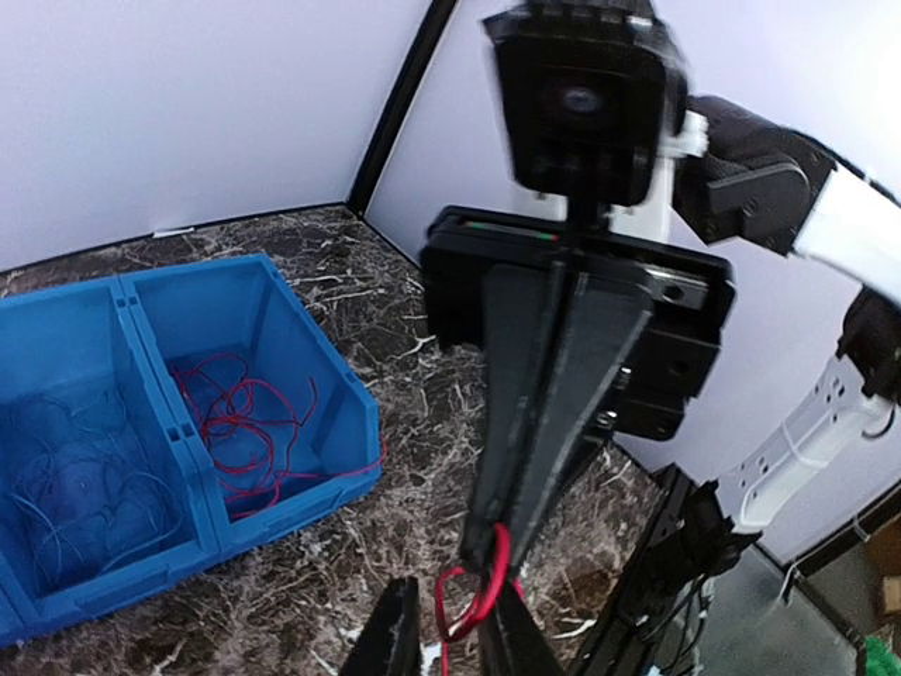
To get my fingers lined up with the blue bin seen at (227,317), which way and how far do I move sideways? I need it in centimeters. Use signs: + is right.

-22.2

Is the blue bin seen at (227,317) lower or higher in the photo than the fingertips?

higher

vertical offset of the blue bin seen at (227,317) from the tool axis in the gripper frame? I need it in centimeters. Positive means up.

-8.0

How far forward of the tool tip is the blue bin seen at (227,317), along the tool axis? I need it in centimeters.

37.1

